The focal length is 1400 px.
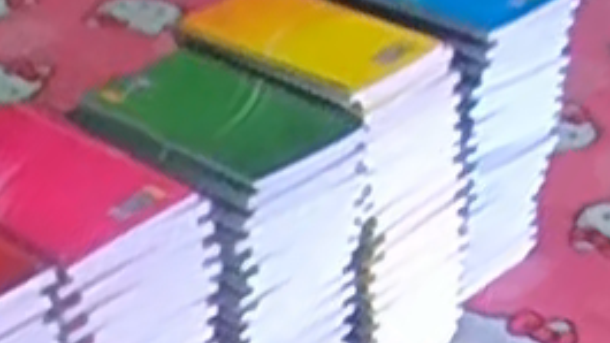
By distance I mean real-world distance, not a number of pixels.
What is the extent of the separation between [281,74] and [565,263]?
30.2 cm

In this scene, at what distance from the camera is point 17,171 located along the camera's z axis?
65.2 centimetres

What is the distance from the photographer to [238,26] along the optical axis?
79.9 cm

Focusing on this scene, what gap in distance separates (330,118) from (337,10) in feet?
0.447

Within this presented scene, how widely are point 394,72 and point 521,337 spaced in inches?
8.61

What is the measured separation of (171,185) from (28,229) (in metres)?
0.073

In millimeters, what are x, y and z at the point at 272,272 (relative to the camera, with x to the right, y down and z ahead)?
(-16, 50, 696)

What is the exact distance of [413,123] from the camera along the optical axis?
2.505 feet

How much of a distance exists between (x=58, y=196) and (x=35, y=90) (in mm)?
548

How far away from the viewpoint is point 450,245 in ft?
2.753

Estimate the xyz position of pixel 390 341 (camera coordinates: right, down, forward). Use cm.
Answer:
(4.9, 9.9, 81.3)

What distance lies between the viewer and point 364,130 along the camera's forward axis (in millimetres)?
718

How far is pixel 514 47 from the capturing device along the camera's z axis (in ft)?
2.629

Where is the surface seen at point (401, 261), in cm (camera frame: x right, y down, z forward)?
(5.5, 5.1, 79.8)

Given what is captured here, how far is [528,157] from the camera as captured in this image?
879mm

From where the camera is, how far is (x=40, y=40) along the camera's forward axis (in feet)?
4.066

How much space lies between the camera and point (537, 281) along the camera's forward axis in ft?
3.051
